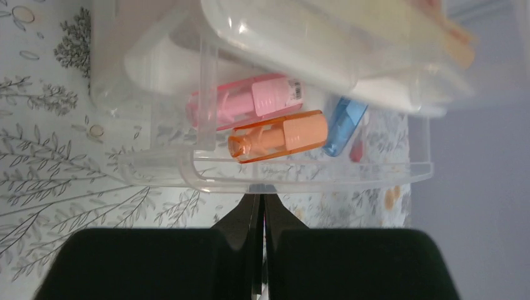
Prompt: With only the camera's flash lighting them and equally reflective surfaces, which should I tell someone will look brighter, the orange highlighter seen at [284, 135] or the blue highlighter seen at [350, 109]?
Response: The orange highlighter.

Prompt: If a depth map placed the blue highlighter seen at [350, 109] at the distance where the orange highlighter seen at [284, 135] really is, would the mapped distance for the blue highlighter seen at [350, 109] be too high or too low?
Response: Too low.

